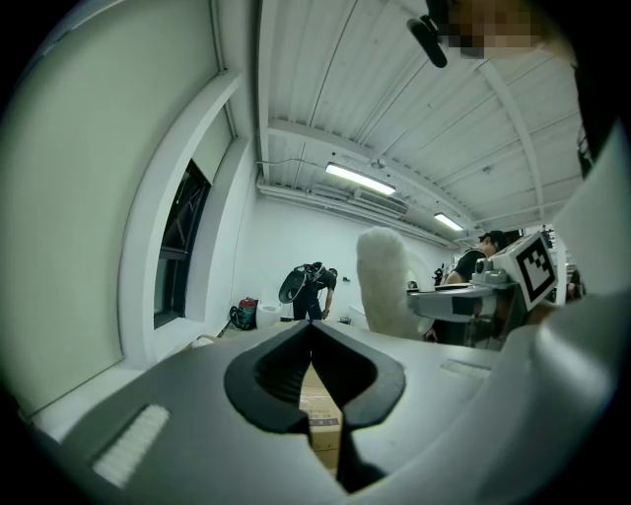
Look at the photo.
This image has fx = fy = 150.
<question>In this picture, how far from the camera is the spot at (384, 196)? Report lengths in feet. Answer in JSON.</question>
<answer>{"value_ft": 9.2}</answer>
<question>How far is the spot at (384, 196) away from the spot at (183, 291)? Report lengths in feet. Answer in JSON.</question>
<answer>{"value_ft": 11.6}</answer>
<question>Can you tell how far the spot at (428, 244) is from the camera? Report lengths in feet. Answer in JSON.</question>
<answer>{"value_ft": 14.0}</answer>
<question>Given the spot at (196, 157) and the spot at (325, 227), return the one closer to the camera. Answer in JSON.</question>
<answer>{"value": "spot at (196, 157)"}</answer>
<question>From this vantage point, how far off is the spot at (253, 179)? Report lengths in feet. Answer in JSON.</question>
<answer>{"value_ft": 7.6}</answer>
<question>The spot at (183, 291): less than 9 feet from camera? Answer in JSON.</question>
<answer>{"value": true}</answer>
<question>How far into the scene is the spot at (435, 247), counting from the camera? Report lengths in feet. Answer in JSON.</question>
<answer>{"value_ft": 14.4}</answer>
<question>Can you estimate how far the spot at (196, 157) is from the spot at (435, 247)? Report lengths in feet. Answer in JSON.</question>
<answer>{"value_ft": 20.8}</answer>
